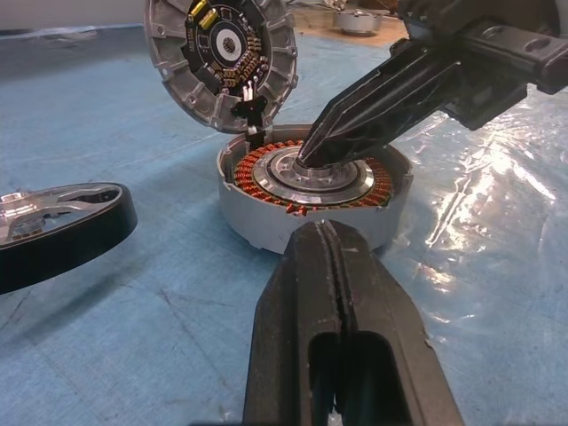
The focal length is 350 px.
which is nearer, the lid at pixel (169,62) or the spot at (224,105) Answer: lid at pixel (169,62)
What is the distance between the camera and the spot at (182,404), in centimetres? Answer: 10.6
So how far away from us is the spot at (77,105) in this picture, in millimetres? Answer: 319
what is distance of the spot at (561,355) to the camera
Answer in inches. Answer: 5.1
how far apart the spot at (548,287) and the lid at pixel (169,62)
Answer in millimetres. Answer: 203
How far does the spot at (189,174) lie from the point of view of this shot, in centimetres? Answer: 22.1
